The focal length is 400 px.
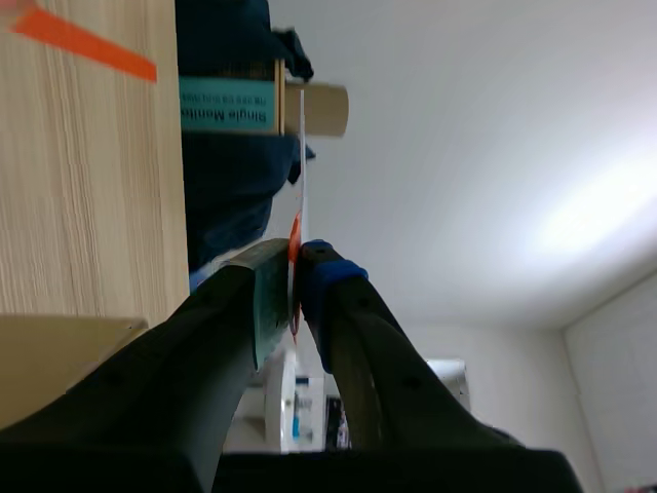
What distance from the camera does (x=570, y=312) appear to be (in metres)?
2.163

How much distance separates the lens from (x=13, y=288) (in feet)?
0.744

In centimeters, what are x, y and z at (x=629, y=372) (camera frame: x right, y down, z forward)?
(139.3, 60.6, 187.1)

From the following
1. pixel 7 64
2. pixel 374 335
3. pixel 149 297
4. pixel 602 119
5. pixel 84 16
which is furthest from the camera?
pixel 602 119

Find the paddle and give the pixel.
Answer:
(303, 154)

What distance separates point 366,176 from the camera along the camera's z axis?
1332mm

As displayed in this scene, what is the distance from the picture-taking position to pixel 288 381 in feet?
7.273

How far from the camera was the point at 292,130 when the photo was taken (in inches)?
23.16

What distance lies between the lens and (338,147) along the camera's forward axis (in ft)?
4.023

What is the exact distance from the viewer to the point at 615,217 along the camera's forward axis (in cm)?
143.0

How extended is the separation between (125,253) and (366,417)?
1.119 ft

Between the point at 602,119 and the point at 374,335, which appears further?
the point at 602,119

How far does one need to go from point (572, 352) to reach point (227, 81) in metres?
2.487

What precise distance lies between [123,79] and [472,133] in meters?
0.999

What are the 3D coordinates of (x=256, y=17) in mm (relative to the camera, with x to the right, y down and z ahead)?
(-107, -307, 539)

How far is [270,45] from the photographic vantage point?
0.515 m

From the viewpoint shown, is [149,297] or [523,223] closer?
[149,297]

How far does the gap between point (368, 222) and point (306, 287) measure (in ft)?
4.791
